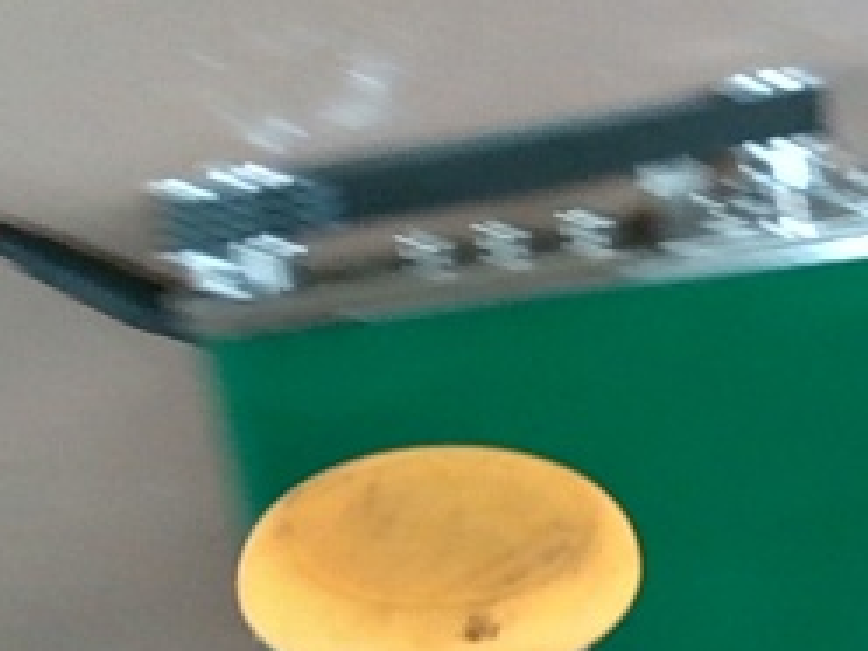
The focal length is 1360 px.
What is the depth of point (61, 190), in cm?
30.4
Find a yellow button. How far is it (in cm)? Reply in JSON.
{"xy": [428, 579], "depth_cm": 12.9}
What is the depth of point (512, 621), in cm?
12.5
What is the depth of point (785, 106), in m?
0.25
